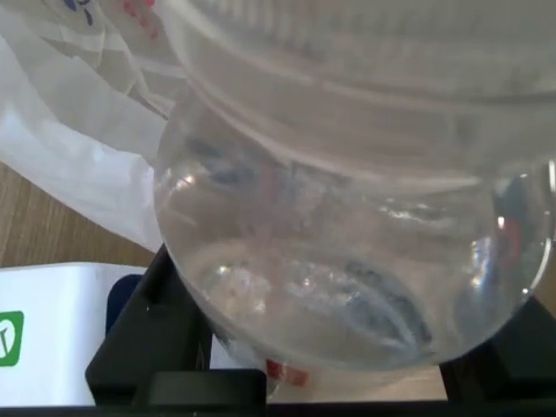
<question>i need the depth for the spot at pixel x=88, y=345</question>
<answer>0.123m.</answer>
<question>depth check: the spot at pixel x=42, y=139 vs the spot at pixel x=58, y=35, which is farther</question>
<answer>The spot at pixel x=58, y=35 is the more distant one.</answer>
<question>What's the camera's distance to the spot at pixel x=57, y=20?</question>
<answer>I'd say 0.209m.</answer>
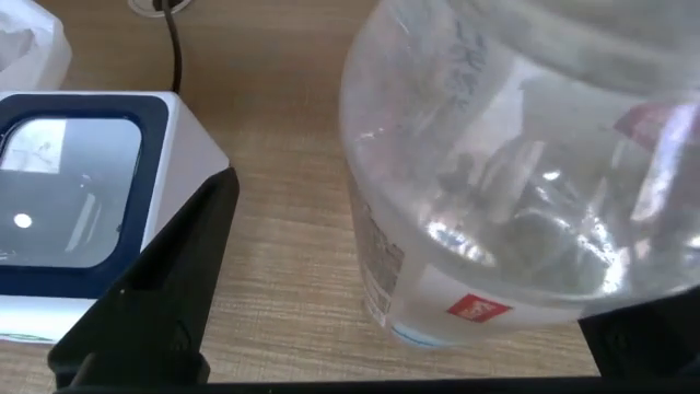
<question>i need the depth for the spot at pixel x=220, y=163</question>
<answer>0.197m.</answer>
<question>What's the camera's distance to the spot at pixel x=171, y=201?</question>
<answer>I'd say 0.152m.</answer>
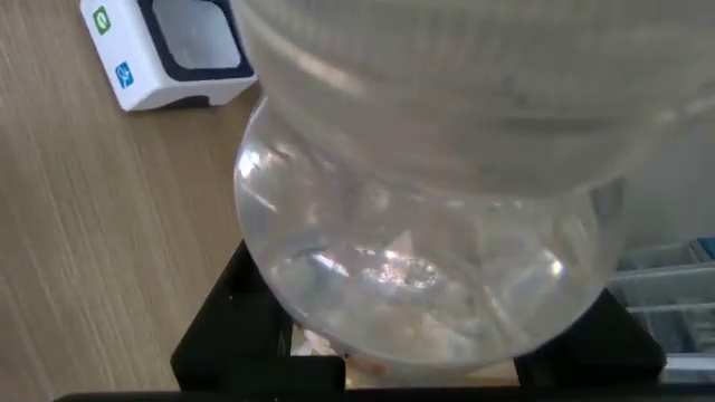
<question>i need the depth for the spot at pixel x=180, y=125</question>
<answer>0.324m.</answer>
<question>What's the camera's distance to the spot at pixel x=122, y=22?</question>
<answer>I'd say 0.255m.</answer>
